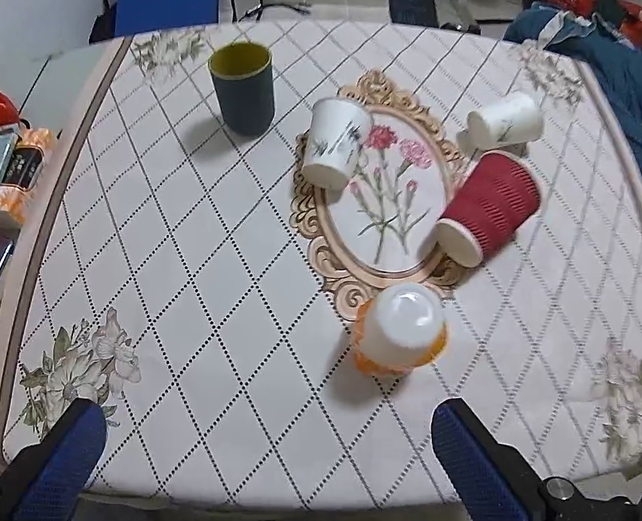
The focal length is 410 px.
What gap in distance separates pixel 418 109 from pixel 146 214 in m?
0.37

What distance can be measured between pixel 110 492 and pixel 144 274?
9.13 inches

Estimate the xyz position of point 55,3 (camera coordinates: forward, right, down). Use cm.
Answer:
(73.1, -64.6, -68.2)

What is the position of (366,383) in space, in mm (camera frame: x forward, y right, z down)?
(363, 43, 112)

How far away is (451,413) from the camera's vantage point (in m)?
0.10

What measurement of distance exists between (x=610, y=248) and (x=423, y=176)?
27.4cm

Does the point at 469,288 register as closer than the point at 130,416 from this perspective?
No

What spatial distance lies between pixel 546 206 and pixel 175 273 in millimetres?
445

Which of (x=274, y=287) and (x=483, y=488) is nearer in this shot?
(x=483, y=488)

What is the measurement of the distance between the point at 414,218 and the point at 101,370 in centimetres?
36.6

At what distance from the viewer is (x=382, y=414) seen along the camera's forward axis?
0.35 m

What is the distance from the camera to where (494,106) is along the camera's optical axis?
1.472 ft

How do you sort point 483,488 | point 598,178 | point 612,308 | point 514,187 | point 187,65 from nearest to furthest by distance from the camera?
point 483,488 < point 514,187 < point 612,308 < point 598,178 < point 187,65

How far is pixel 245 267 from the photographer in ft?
1.34

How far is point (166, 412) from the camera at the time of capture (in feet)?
1.12

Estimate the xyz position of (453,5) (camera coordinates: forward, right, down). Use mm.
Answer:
(1848, 767, -1389)

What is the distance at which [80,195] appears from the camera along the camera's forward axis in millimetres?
441

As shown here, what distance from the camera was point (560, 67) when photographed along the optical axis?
59.0 centimetres

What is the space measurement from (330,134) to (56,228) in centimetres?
34.1

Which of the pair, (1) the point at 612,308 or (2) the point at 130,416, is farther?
(1) the point at 612,308

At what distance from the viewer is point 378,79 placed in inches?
20.90

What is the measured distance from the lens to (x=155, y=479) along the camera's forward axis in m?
0.31

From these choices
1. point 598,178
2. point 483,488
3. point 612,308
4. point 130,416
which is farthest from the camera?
point 598,178
